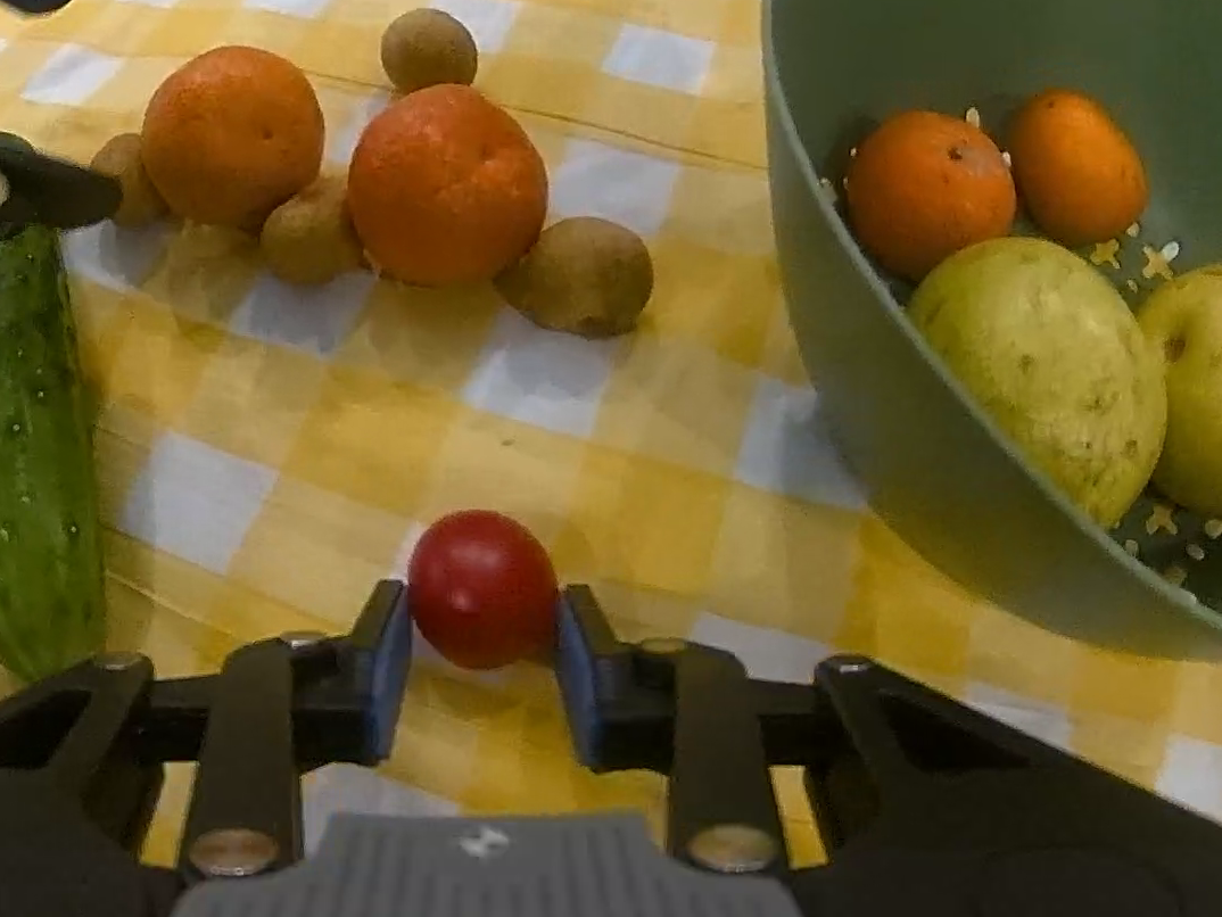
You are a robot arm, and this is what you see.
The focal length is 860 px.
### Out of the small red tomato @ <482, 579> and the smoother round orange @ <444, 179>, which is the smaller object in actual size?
the small red tomato

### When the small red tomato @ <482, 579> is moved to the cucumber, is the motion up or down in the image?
up

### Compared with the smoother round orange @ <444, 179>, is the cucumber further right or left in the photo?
left

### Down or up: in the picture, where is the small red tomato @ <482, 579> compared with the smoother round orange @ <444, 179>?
down

